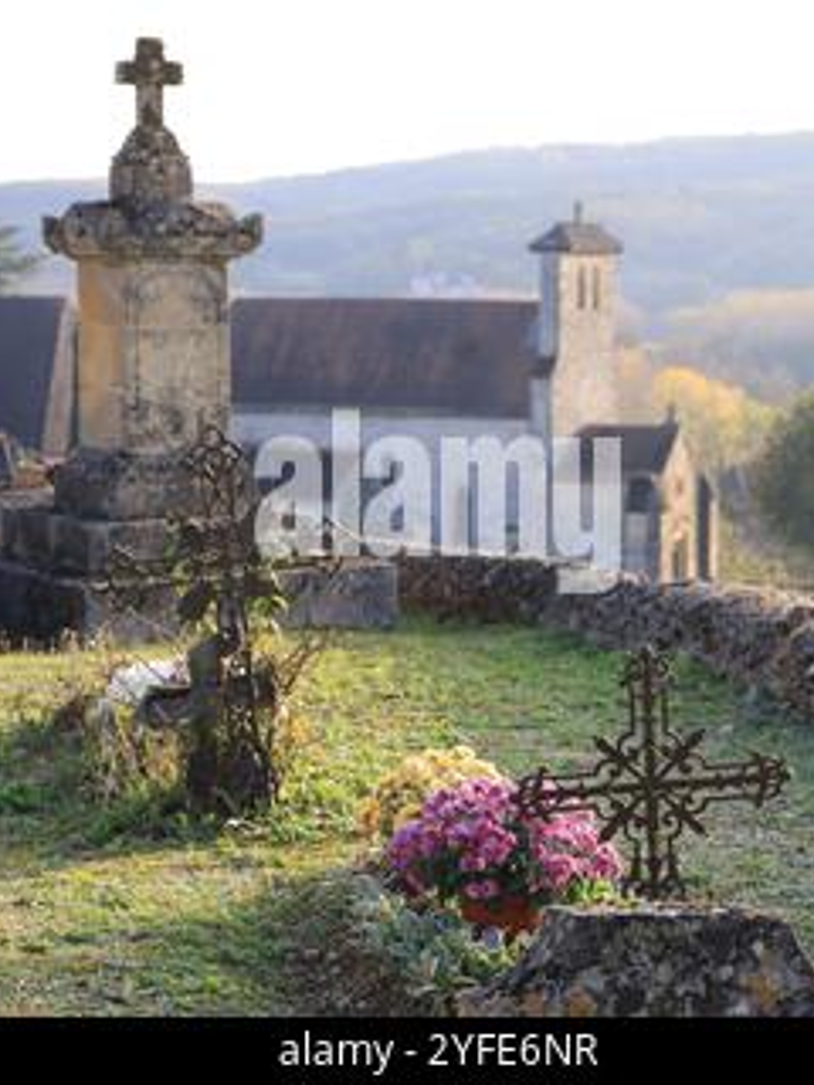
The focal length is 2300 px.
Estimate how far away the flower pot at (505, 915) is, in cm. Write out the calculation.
Edge pixels: (461, 915), (540, 915)
Physical size ≈ 27.5 cm
Apparent size = 540 - 461 = 79 px
Distance = focal length * physical size / apparent size = 2300 * 27.5 / 79 = 800.6 cm
